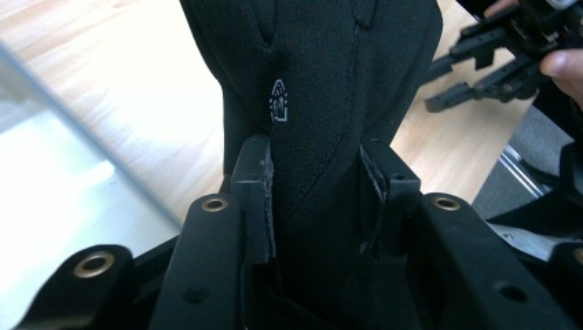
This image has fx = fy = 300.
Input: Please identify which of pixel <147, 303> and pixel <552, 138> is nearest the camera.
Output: pixel <147, 303>
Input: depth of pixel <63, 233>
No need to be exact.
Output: 0.23 m
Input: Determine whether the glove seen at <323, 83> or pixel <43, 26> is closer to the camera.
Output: the glove seen at <323, 83>
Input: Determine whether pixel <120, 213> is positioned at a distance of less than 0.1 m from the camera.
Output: no
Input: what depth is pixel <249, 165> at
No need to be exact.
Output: 0.09 m
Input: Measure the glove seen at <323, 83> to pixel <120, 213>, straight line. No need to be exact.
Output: 0.23 m
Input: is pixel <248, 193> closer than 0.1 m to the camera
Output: yes
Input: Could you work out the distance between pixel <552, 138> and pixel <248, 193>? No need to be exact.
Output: 1.77 m
